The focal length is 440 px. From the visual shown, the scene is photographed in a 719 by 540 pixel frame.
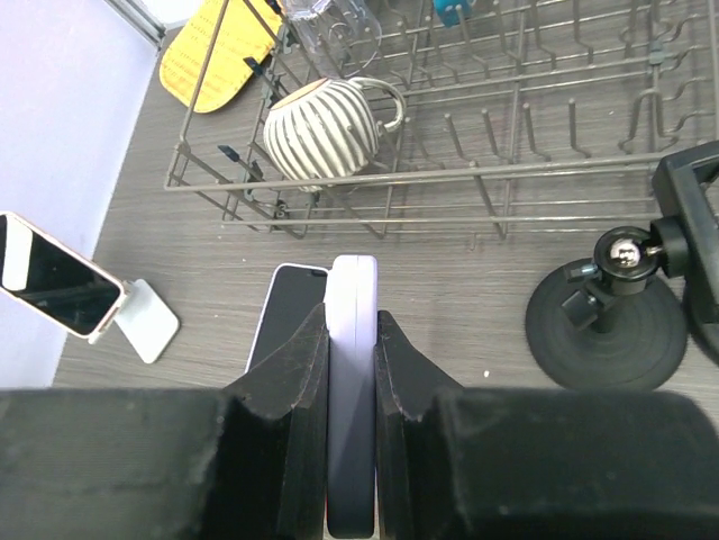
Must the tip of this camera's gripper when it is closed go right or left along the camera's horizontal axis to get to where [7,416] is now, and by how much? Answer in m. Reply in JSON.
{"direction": "left", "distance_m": 0.023}

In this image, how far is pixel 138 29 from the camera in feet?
2.55

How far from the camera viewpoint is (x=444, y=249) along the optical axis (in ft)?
1.38

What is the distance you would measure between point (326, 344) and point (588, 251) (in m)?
0.33

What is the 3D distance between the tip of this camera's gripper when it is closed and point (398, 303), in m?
0.28

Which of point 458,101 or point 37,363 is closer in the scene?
point 458,101

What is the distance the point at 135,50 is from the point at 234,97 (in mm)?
311

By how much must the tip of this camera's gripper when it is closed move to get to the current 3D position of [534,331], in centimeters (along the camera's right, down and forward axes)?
(14.2, 3.2, 20.3)

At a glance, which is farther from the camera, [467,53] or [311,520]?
[467,53]

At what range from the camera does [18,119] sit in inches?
24.39

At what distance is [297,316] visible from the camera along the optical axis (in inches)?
17.85

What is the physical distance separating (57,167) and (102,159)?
7.6 cm

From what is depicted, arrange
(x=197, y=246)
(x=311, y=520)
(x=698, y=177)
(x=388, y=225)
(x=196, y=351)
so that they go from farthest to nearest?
1. (x=197, y=246)
2. (x=196, y=351)
3. (x=388, y=225)
4. (x=698, y=177)
5. (x=311, y=520)

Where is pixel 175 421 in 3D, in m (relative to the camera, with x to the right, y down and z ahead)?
(-0.014, 0.011, 0.032)

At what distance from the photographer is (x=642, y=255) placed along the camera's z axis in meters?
0.19

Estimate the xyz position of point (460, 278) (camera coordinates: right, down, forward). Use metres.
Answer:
(0.091, 0.008, 0.405)

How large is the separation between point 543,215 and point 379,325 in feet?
1.03

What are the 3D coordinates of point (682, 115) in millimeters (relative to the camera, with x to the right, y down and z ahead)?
(269, -129, 365)

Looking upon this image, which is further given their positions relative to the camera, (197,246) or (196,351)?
(197,246)

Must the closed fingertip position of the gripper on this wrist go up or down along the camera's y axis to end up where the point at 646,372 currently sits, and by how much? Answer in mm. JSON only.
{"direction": "down", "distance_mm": 55}

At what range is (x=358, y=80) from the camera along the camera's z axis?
38.3 centimetres

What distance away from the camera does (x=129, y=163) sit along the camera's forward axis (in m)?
0.68

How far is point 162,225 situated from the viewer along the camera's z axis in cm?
60.0

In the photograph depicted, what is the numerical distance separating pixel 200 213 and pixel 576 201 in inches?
17.47

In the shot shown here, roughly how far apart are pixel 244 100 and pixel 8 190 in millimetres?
356

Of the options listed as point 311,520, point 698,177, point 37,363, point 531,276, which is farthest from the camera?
point 37,363

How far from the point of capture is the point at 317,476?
0.275ft
